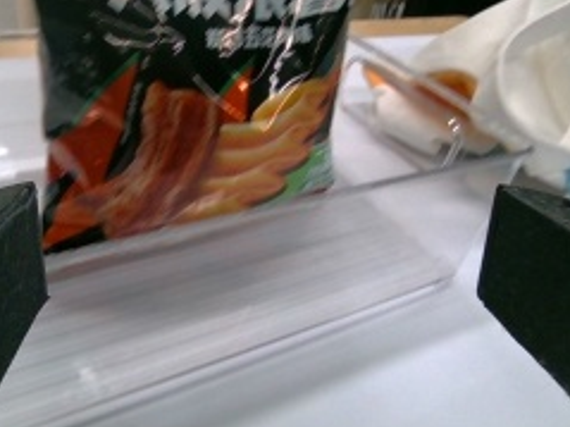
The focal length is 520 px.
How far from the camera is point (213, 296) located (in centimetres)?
23.3

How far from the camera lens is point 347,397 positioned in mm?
211

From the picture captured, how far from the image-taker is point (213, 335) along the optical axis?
21.7cm

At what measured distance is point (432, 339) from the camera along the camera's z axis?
244 millimetres

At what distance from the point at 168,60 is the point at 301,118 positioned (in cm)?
6.0

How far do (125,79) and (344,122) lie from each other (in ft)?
0.785

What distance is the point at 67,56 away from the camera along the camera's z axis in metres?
0.161

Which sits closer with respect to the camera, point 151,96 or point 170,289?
point 151,96

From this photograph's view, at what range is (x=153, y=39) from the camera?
16.8 centimetres

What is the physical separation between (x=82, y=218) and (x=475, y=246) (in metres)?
0.214

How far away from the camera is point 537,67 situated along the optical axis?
349 millimetres

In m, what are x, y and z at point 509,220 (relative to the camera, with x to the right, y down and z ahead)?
(0.040, 0.001, 0.101)

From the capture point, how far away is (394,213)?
1.021 ft

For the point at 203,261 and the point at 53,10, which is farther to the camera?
the point at 203,261

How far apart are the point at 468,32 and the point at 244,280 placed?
229 mm

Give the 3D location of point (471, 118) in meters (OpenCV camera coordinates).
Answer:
(0.103, -0.054, 0.307)

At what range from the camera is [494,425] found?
0.217 metres

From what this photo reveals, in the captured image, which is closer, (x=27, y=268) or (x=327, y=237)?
(x=27, y=268)

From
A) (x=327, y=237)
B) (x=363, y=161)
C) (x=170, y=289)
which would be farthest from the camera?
(x=363, y=161)

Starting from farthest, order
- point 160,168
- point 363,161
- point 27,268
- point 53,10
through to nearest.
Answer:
point 363,161
point 160,168
point 53,10
point 27,268

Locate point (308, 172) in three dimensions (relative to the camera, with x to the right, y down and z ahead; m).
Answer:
(0.009, -0.018, 0.229)

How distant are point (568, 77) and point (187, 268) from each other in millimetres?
276
